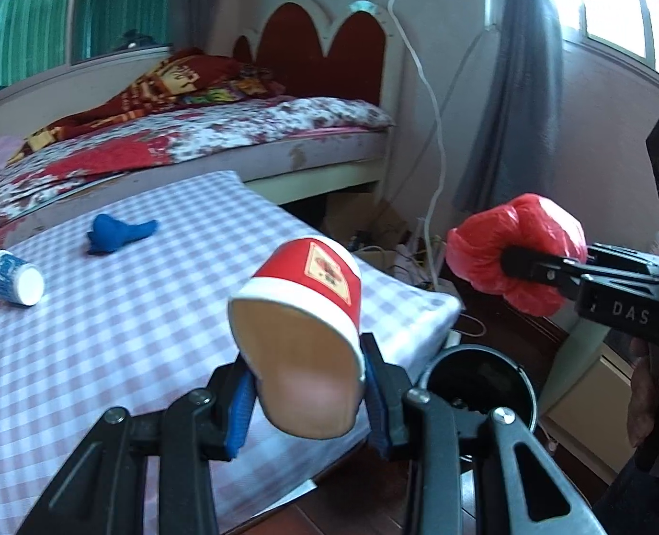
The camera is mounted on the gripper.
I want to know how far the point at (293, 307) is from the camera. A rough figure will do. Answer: Approx. 8 cm
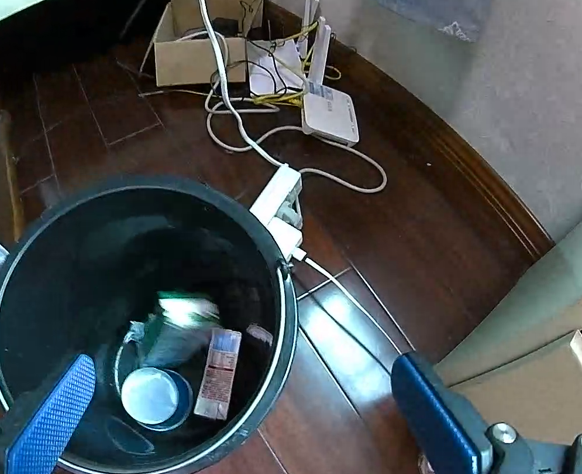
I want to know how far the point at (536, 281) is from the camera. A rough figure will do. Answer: Approx. 43 cm
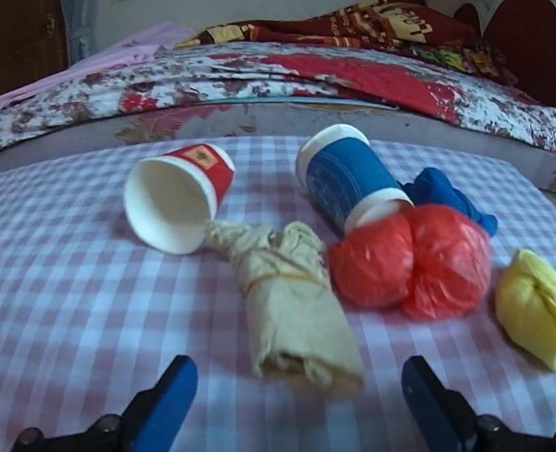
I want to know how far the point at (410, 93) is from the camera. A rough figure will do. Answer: Approx. 44 cm
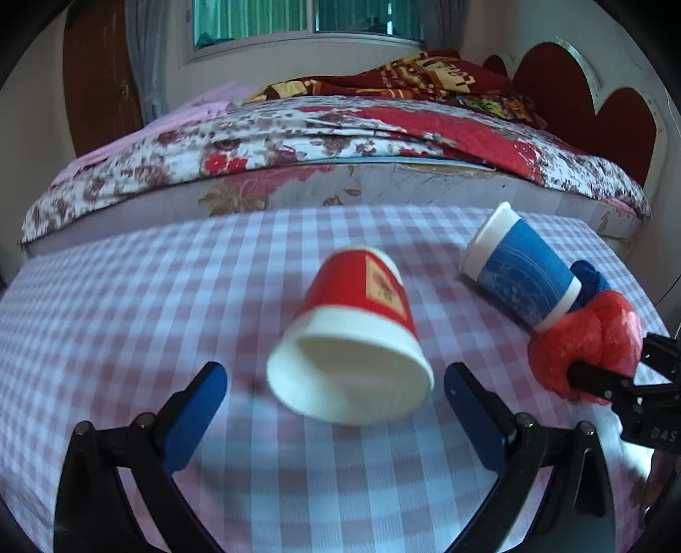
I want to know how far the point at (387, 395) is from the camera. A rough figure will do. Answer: Approx. 11 cm
